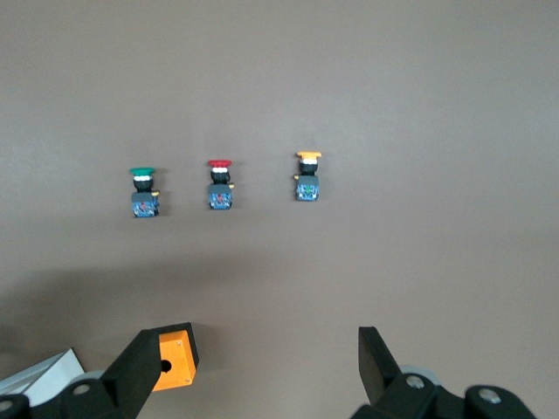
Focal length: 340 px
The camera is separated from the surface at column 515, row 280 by 23.7 in.
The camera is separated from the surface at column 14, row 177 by 21.4 in.
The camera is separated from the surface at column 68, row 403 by 3.8 in.
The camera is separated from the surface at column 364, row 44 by 21.2 in.
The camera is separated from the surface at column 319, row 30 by 21.0 in.
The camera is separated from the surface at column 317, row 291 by 23.3 in.
